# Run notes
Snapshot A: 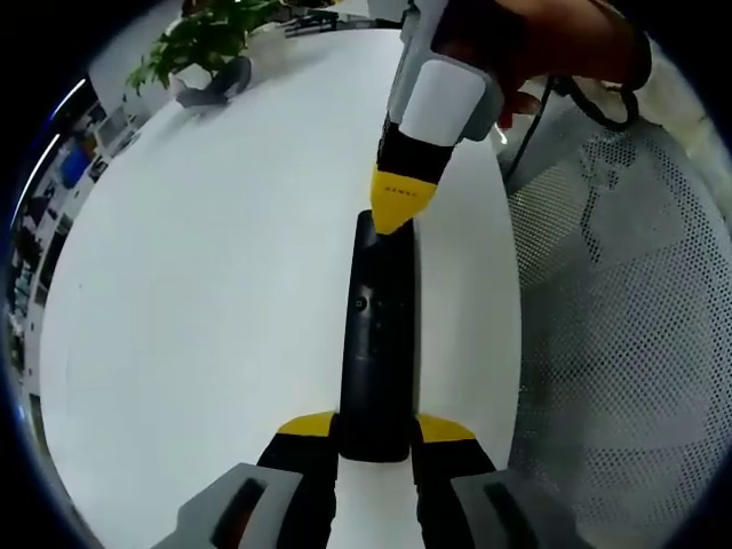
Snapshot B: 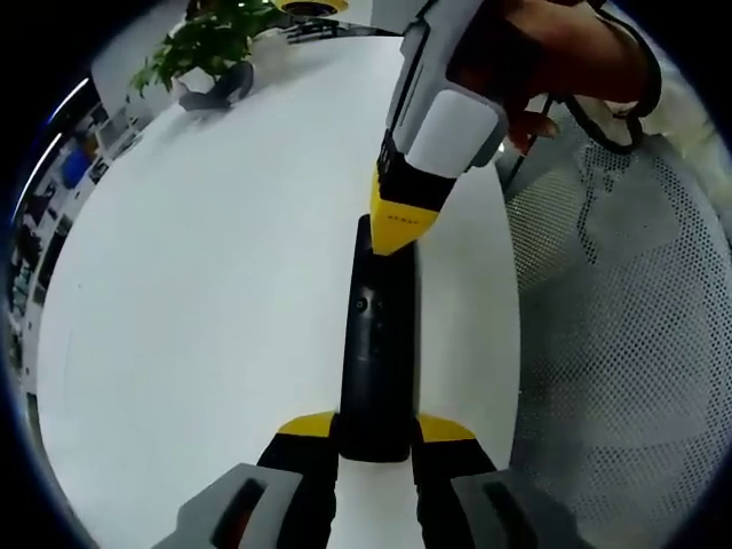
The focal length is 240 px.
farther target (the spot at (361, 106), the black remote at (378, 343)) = The spot at (361, 106)
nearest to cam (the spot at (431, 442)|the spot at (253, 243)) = The spot at (431, 442)
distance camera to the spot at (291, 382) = 13.4 cm
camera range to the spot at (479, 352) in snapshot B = 14.1 cm
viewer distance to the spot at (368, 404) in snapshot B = 12.1 cm
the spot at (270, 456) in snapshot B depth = 6.7 cm
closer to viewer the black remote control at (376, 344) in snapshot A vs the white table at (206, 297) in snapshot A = The black remote control
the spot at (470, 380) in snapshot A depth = 13.3 cm
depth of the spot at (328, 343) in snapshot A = 14.3 cm
